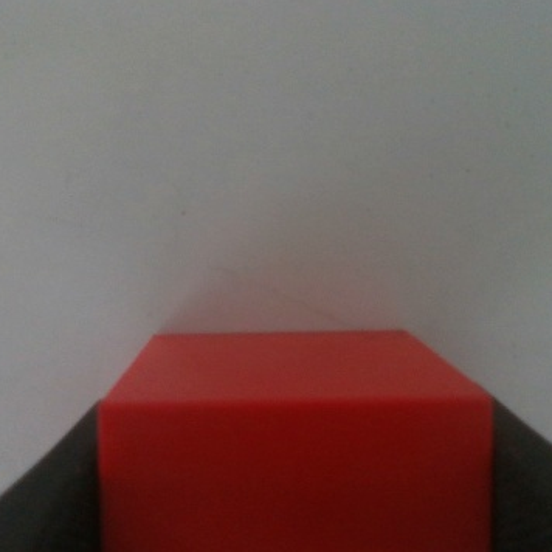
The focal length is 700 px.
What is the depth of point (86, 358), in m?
0.140
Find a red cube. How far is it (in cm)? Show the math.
Location: (295, 442)
Opposite edges: (100, 441), (492, 441)
Span in the image = 492 - 100 = 392 px
Real span ≈ 5.4 cm
Distance = focal length · real span / span in the image = 700 · 5.4 / 392 = 9.6 cm
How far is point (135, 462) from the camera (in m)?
0.094
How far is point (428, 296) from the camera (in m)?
0.143
